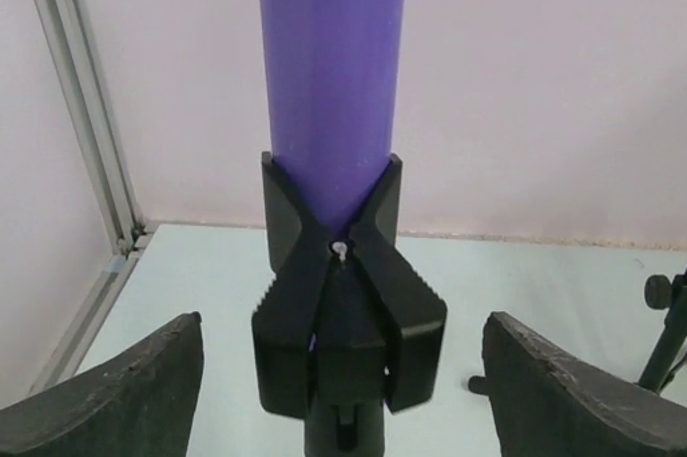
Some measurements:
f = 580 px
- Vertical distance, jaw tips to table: 10.9 inches.
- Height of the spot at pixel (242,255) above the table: 0.0 inches.
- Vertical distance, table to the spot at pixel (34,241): 2.6 inches.
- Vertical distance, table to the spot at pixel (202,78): 6.5 inches.
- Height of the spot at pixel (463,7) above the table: 9.4 inches.
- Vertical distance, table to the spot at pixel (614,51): 8.0 inches.
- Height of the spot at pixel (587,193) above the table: 2.1 inches.
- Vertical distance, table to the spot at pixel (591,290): 0.0 inches.
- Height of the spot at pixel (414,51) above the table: 7.8 inches.
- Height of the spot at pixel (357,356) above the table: 11.8 inches.
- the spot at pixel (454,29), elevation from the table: 8.6 inches.
